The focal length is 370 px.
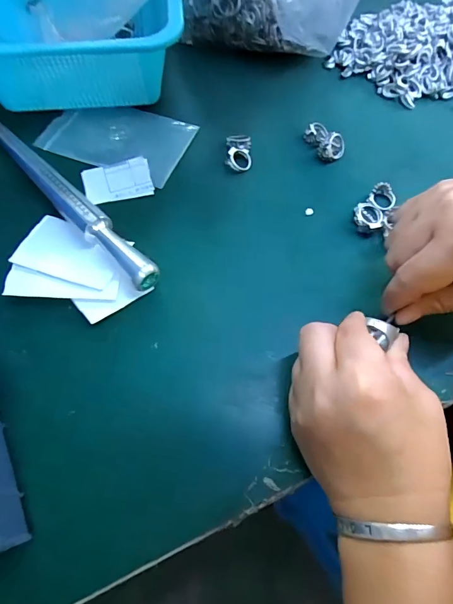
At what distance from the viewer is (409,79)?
36.6 centimetres

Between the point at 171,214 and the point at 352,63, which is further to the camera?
the point at 352,63

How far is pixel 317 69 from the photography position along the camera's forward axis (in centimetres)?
38.3

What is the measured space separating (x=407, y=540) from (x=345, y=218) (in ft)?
0.731

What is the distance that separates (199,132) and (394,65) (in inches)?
8.16

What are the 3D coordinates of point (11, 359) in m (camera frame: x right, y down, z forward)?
(-0.142, 0.038, 0.246)

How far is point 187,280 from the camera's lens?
11.02 inches

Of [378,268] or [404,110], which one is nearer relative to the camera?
[378,268]

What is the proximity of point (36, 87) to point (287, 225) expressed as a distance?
248 mm

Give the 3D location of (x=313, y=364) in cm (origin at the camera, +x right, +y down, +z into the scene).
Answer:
(4.7, 3.4, 20.2)

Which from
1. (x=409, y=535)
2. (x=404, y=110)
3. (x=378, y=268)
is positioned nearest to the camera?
(x=409, y=535)

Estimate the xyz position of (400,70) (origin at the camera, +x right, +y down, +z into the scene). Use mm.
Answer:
(173, -230, 369)

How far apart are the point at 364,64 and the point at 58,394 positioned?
0.413 meters

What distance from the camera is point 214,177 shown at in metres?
0.325

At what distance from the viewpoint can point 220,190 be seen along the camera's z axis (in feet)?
1.044

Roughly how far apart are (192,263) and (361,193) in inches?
6.28

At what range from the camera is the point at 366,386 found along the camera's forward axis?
0.175 metres

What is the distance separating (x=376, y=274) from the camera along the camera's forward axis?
282 mm

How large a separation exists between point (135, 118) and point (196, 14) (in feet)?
0.430

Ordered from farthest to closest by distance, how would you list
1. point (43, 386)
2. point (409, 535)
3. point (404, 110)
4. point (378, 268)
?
point (404, 110)
point (378, 268)
point (43, 386)
point (409, 535)

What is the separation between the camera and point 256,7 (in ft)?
1.149

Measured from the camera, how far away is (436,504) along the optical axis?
16.8 cm

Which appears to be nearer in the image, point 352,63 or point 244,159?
point 244,159
